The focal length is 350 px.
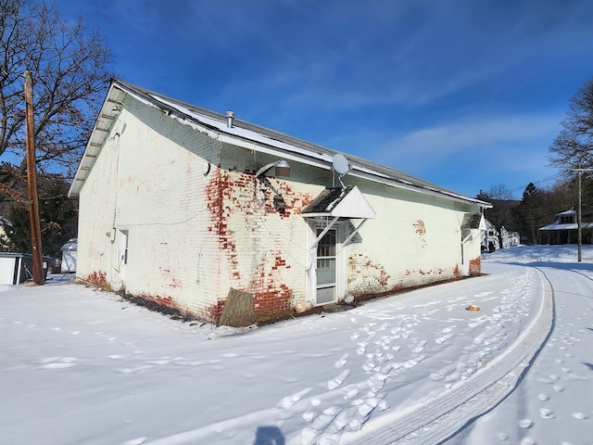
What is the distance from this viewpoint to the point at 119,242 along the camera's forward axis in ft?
33.9

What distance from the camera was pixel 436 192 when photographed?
41.0 feet

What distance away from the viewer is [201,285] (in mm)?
6773

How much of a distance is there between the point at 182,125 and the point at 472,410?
7.14 metres

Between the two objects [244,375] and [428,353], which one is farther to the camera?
[428,353]

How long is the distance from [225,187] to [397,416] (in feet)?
15.3

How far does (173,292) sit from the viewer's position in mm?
7602

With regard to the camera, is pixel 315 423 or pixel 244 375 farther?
pixel 244 375

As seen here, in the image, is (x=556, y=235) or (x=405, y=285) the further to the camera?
(x=556, y=235)

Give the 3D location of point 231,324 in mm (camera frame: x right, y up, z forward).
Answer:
(-1197, -1876, 6355)

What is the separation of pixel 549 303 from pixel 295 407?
866cm

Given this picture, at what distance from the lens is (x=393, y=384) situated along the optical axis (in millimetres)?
3764

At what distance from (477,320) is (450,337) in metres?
1.66

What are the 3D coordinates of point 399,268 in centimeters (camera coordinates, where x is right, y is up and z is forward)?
(328, -145, 1100)

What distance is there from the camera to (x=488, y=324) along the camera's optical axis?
6590mm

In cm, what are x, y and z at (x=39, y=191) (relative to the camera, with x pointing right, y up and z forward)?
(-1625, 196, 2192)

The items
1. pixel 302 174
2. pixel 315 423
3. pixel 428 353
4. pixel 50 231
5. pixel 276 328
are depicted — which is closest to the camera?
pixel 315 423

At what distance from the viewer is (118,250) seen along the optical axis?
1037 cm

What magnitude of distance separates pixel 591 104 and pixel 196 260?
32750 mm

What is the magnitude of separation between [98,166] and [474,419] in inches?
517

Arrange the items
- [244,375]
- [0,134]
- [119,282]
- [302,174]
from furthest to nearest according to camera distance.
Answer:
[0,134]
[119,282]
[302,174]
[244,375]

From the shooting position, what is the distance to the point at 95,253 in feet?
39.2

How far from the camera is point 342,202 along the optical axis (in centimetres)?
728
